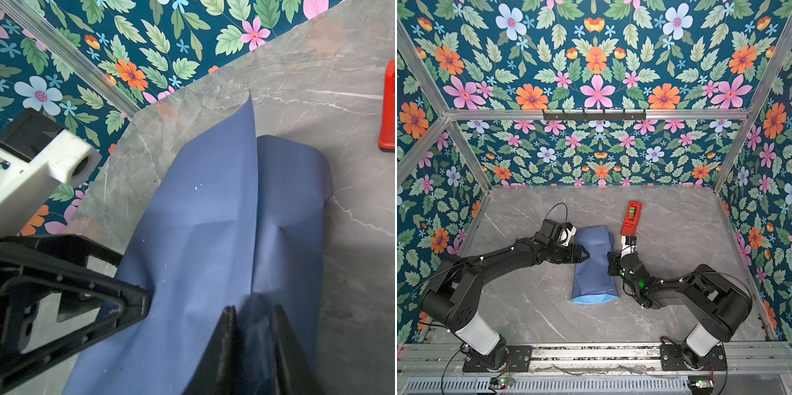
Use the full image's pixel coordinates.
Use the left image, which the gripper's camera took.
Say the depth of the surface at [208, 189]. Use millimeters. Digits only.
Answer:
145
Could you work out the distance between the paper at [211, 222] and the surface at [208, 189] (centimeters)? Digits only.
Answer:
2.2
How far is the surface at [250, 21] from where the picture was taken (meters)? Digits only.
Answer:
0.408
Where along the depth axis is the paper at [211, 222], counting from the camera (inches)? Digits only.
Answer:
5.3
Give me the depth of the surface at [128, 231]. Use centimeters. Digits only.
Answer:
38.3
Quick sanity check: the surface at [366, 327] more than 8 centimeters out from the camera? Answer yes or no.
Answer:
Yes.
